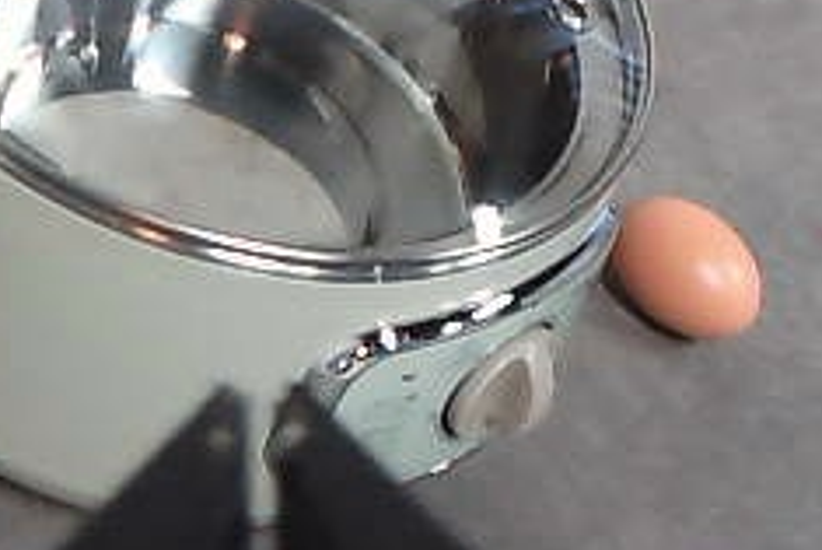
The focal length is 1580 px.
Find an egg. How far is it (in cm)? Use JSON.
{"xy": [680, 264], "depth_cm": 56.7}
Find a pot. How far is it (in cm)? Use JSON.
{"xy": [215, 64], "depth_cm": 56.7}
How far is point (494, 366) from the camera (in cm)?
41.6
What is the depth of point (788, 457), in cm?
55.1
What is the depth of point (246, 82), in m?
0.57
